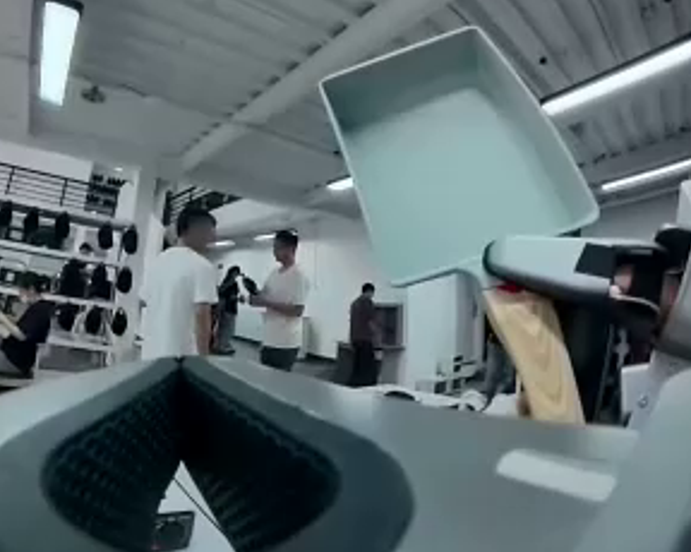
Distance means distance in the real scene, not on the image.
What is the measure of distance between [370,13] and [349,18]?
0.148 metres

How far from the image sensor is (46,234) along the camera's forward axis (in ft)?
8.147

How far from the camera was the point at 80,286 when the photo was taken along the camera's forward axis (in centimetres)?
278.0

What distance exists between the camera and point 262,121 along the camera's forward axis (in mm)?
2834

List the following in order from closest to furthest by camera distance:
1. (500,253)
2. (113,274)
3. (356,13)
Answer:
1. (500,253)
2. (356,13)
3. (113,274)

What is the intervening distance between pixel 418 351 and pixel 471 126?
18.671 ft

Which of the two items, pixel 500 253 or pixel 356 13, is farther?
pixel 356 13

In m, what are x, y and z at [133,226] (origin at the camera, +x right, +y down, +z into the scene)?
(-2.017, -0.418, 3.084)

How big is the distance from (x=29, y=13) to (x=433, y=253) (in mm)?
2322

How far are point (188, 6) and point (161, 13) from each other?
187mm

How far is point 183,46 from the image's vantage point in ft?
6.462

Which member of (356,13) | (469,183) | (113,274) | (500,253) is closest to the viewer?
(500,253)

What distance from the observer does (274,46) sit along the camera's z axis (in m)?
2.139

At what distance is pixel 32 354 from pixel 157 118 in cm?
244.7

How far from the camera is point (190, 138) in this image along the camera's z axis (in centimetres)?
343.3

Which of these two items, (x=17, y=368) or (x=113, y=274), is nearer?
(x=17, y=368)

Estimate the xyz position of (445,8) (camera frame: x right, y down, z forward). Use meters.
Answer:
(0.739, -1.536, 1.960)

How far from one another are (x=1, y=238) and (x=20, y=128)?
1381mm

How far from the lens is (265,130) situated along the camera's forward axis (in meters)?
3.182

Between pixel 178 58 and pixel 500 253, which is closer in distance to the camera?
pixel 500 253

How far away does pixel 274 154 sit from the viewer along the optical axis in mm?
4016

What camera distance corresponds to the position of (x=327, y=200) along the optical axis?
5459mm

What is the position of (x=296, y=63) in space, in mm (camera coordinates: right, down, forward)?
(-259, -1511, 2352)
